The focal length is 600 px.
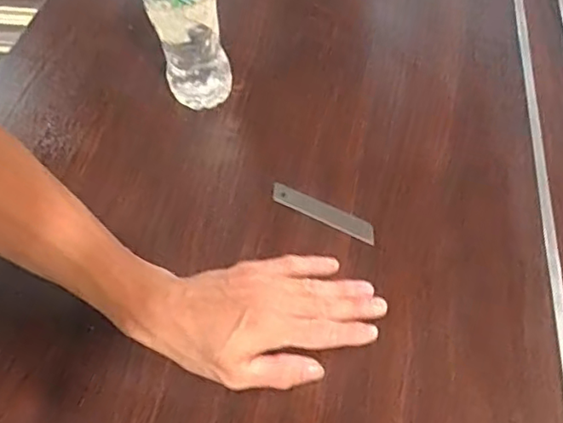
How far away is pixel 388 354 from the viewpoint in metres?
0.445

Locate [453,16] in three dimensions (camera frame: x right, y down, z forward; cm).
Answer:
(20.1, -22.8, 70.0)

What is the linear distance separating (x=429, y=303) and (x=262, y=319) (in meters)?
0.138

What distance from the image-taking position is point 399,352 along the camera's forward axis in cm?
44.5

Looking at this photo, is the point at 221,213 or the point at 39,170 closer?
the point at 39,170

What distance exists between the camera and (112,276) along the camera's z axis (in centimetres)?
41.8

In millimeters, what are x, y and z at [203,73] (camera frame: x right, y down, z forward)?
(-78, -138, 606)

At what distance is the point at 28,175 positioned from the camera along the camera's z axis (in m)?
0.404

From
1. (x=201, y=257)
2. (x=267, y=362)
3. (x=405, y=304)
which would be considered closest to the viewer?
(x=267, y=362)

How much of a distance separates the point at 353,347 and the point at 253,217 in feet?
0.478

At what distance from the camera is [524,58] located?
0.613 m

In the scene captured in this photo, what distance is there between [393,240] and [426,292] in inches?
2.08

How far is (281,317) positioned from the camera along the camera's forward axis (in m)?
0.412

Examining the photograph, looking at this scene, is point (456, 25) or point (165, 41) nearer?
point (165, 41)

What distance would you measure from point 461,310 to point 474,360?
4.0 centimetres

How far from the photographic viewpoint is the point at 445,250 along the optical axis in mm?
485

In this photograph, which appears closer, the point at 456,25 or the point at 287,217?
the point at 287,217

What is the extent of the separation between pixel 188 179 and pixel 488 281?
0.951 ft

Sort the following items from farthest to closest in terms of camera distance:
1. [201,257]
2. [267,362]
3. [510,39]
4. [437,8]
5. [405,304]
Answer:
[437,8] > [510,39] > [201,257] > [405,304] > [267,362]

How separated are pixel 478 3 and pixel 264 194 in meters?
0.355

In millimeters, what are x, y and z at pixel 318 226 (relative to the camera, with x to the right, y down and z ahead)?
(31, 13, 515)

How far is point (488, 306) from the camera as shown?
17.72 inches

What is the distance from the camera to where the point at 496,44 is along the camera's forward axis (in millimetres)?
648
